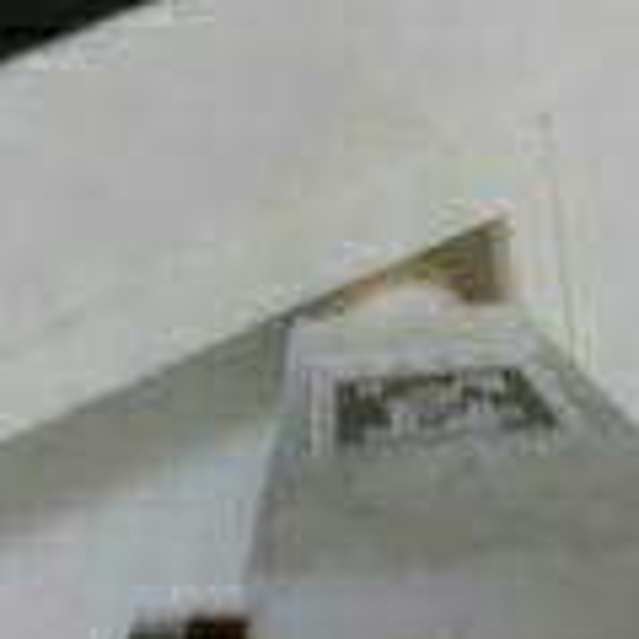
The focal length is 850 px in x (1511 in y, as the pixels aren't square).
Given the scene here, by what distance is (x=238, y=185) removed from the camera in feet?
0.380

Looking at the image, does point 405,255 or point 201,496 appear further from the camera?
point 201,496

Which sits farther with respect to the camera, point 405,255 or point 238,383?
point 238,383

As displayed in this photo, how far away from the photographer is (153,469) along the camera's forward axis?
0.484 ft

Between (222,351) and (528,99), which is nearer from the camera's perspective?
(528,99)

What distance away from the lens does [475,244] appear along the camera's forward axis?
0.123 meters

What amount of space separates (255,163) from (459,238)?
31 mm

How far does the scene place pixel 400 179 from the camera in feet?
0.378

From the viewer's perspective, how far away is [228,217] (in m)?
0.116

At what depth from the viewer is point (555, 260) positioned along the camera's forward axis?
0.116m

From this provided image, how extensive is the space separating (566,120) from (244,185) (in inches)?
1.75

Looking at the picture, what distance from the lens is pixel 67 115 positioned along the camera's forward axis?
115mm

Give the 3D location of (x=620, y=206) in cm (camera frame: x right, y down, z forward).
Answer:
(4.2, -0.9, 11.5)

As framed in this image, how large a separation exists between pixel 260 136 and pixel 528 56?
37 millimetres

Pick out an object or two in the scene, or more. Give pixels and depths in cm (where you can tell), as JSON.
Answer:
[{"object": "leg", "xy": [443, 448]}, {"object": "tabletop", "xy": [271, 153], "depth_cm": 11.5}]

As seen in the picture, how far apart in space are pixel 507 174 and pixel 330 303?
0.095 ft

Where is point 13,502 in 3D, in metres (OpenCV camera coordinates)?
(-0.051, 0.017, 0.149)

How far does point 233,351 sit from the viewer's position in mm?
145
